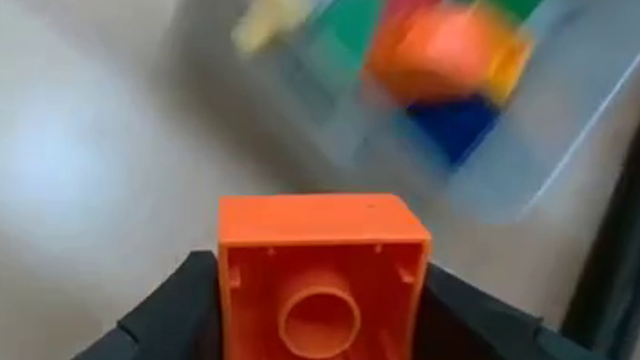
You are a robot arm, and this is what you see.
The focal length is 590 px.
Guess how far the spot at pixel (378, 28) is from the lens. Report lengths in cm. No need to be exact. Reply in plain English.
I'd say 23 cm.
Guess how far the spot at pixel (243, 91) is from the lens. Report lengths in cm. No need to be exact. Reply in plain English.
I'd say 22 cm.
Guess how far the spot at pixel (241, 149) is from the lens. Report lengths in cm. No need to be exact. Reply in plain English.
I'd say 22 cm.
Guess how far the spot at pixel (559, 89) is from the lens. Report lengths in cm. No need to be exact. Reply in plain English.
I'd say 23 cm.
Guess how far the orange cube-like block seen at (322, 306) is from the lens. Report lengths in cm. No need to be exact. Reply in plain English.
I'd say 9 cm.
Guess how far the spot at pixel (176, 71) is from the lens. Report lengths in cm. No need to be exact. Reply in plain English.
I'd say 22 cm.
